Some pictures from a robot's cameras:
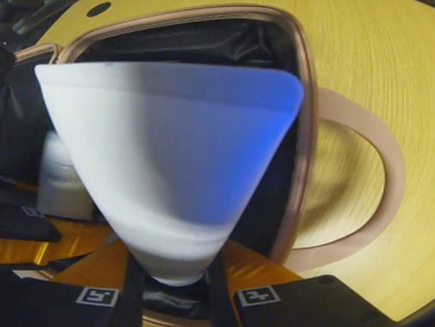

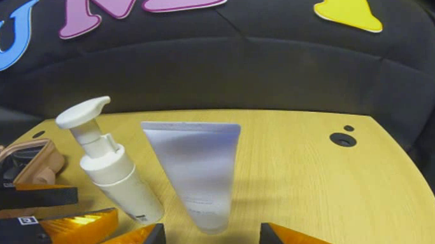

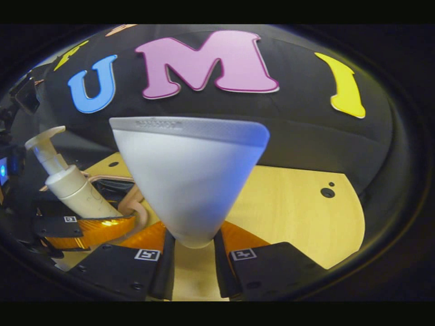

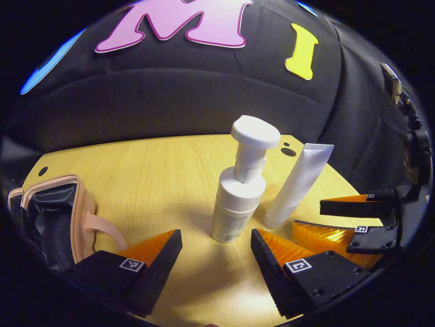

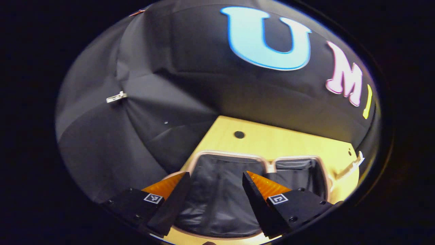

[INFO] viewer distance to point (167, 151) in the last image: 22.5 inches
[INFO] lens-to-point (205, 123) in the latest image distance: 25.5 inches
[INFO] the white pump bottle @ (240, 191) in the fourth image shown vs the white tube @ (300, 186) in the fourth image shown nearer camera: the white pump bottle
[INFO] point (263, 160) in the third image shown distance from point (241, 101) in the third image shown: 9.1 inches
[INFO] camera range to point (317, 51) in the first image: 7.1 inches
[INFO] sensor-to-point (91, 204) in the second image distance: 7.8 inches
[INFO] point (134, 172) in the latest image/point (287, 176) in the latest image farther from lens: point (134, 172) in the latest image
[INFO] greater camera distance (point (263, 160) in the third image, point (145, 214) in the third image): point (263, 160) in the third image
